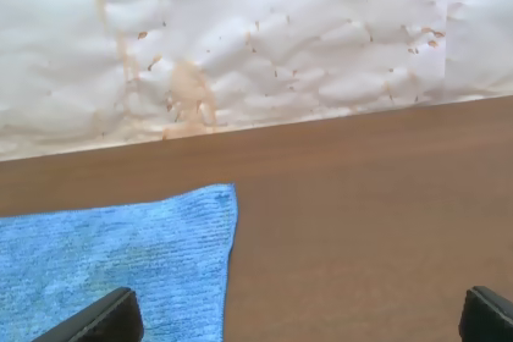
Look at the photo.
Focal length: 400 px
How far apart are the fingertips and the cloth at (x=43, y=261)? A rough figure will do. Approx. 37 cm.
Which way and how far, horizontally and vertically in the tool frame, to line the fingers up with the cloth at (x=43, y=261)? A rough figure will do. Left by 25 cm and down by 18 cm.
